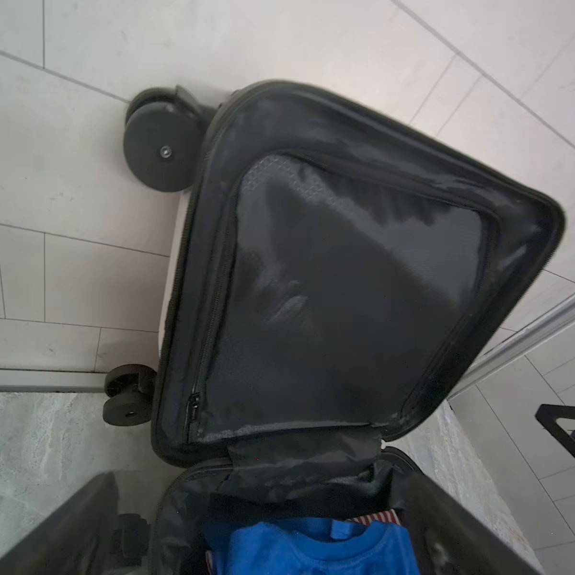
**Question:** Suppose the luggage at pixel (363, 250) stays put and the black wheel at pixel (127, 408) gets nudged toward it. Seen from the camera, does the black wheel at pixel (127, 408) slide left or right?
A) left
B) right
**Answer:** B) right

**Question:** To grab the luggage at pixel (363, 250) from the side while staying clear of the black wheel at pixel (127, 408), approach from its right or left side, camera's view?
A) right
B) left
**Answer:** A) right

